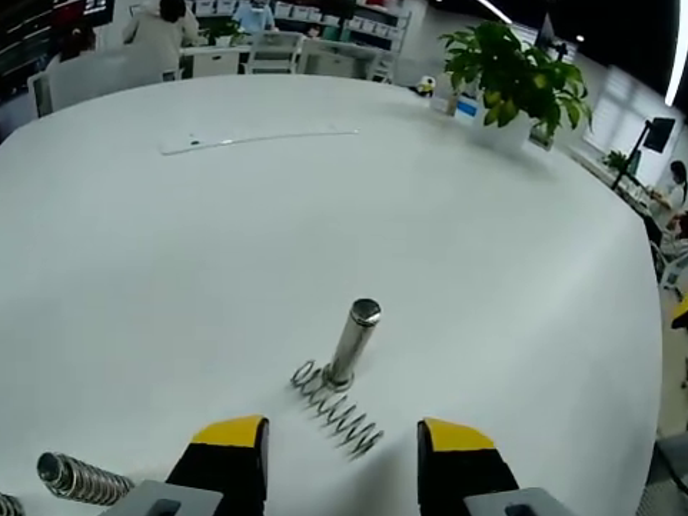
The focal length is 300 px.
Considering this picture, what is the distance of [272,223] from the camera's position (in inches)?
9.21

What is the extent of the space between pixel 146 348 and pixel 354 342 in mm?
114

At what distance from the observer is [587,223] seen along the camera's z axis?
1.529 ft

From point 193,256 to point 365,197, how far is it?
0.172 meters

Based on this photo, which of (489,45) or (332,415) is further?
(489,45)

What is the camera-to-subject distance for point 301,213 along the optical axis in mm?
252

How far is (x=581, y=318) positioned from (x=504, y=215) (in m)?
0.169

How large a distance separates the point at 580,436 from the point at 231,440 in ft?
0.717

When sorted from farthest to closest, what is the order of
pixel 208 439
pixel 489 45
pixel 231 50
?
pixel 231 50
pixel 489 45
pixel 208 439

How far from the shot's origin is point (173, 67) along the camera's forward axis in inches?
68.62

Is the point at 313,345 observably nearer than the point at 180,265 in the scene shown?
Yes

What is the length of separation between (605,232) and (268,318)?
70.6 cm

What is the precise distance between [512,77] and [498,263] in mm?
506

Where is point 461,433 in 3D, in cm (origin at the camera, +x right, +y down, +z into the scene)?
(4.0, 5.9, 8.4)

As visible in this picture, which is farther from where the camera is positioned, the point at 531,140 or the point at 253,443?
the point at 531,140

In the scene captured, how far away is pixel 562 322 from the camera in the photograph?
219 millimetres

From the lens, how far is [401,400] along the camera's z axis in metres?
0.144

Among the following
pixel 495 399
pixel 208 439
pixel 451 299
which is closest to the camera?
pixel 208 439

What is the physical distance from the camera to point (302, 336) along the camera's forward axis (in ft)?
0.535

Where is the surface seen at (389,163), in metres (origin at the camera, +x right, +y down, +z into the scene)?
(0.059, -0.125, 0.380)

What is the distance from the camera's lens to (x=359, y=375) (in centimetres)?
15.1

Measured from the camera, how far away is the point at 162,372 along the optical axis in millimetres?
126

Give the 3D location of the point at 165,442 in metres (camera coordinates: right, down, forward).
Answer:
(-0.083, 0.082, 0.101)
